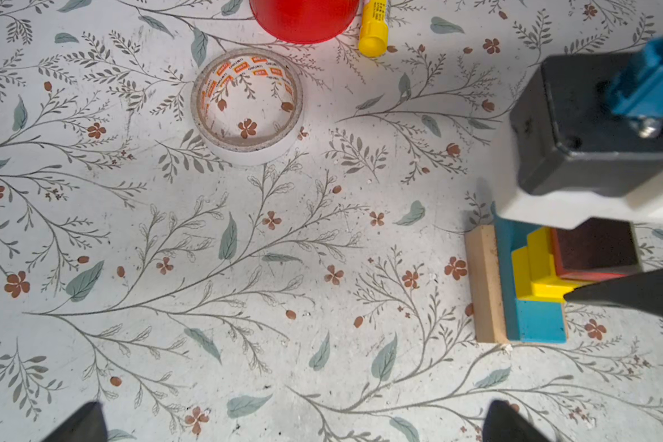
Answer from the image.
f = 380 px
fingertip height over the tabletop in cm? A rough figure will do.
About 18 cm.

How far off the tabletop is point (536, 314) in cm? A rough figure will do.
About 4 cm.

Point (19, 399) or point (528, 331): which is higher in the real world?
Point (528, 331).

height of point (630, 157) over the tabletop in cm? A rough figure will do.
About 20 cm.

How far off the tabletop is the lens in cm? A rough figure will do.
About 29 cm.

